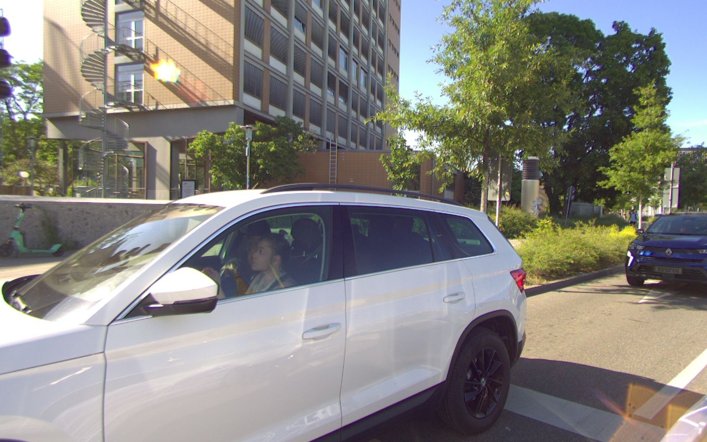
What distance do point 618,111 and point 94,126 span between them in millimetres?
37934

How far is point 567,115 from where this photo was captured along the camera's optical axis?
3468 cm

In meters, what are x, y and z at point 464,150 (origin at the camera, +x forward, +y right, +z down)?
(8.58, 2.33, -1.42)

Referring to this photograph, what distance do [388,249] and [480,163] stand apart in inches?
223

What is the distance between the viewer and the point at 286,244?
241 centimetres

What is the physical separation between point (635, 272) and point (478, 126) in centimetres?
443

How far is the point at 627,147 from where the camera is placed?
1581 centimetres

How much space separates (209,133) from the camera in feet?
80.1

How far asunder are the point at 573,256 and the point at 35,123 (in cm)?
5851

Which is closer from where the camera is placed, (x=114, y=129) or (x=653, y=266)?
(x=653, y=266)

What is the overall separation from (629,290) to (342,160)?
22488 millimetres

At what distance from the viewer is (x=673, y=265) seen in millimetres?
7847

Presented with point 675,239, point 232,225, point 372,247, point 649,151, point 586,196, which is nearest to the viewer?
point 232,225

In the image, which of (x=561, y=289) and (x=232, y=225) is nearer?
(x=232, y=225)

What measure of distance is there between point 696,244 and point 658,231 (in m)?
1.13

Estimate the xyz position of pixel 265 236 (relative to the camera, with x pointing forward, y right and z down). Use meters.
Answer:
(2.06, -0.44, 0.07)

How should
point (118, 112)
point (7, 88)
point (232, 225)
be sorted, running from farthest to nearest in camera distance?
point (118, 112) → point (7, 88) → point (232, 225)

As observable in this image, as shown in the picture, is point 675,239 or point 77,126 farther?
point 77,126

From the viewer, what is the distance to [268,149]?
24.2 metres

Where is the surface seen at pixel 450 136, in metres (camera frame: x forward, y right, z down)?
(8.11, 1.92, -1.61)

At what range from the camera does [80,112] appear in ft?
90.2

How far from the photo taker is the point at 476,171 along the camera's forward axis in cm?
937

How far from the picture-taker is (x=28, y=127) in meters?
47.9
